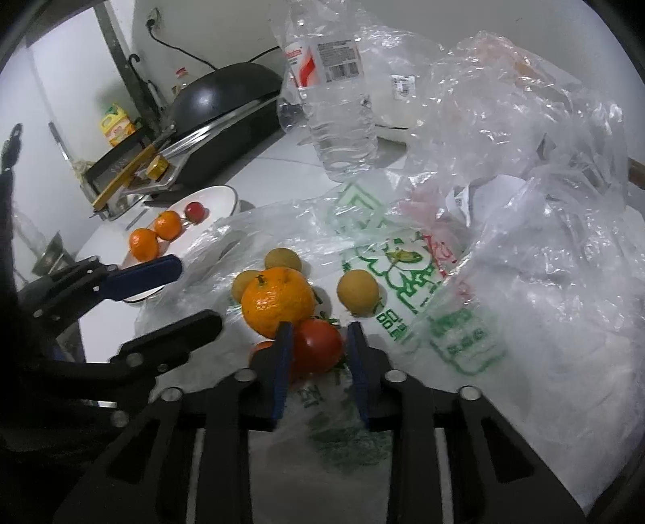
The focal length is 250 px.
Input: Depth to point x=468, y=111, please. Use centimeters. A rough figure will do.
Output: 11
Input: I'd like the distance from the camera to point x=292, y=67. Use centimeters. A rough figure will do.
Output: 18
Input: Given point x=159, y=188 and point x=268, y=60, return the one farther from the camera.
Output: point x=268, y=60
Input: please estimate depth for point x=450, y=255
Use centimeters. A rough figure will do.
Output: 13
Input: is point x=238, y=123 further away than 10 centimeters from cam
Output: Yes.
